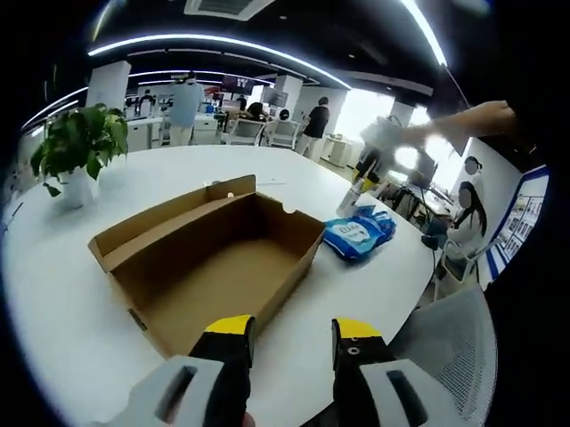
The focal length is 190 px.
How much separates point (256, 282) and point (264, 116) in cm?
253.5

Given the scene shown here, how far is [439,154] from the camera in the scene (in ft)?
8.78

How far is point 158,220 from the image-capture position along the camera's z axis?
12.11 inches

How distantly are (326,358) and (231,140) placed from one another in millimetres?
2554

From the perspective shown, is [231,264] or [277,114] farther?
[277,114]

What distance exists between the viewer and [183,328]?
18.8 cm

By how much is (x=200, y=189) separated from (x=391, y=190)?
97.13 inches

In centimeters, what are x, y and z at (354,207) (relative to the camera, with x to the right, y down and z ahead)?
(16.8, -6.6, 50.1)

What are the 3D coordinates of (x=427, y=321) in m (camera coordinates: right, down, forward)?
(0.253, 0.170, 0.256)

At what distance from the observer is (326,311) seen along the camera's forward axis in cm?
27.8

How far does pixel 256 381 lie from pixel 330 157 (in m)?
4.80

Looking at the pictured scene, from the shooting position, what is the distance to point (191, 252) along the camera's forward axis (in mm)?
262

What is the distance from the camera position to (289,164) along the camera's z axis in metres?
0.91

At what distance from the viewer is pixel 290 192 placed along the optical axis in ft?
2.03

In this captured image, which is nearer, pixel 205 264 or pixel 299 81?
pixel 205 264

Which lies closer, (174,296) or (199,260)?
(174,296)

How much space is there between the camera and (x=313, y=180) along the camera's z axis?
0.80 m

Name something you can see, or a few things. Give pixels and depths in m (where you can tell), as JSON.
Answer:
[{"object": "box", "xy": [214, 258], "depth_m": 0.302}, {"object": "plant", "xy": [80, 142]}, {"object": "white table", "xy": [53, 294]}]
